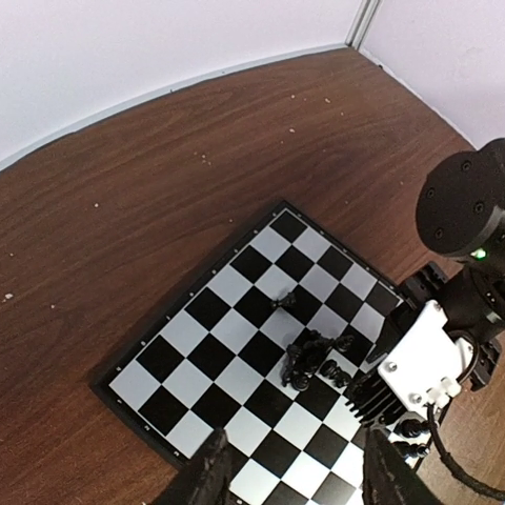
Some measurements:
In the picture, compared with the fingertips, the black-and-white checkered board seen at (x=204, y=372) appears higher.
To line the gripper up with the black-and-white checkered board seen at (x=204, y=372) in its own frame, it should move 8.0 cm left and 11.6 cm down.
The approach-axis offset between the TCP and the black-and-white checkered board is 15.8 cm.
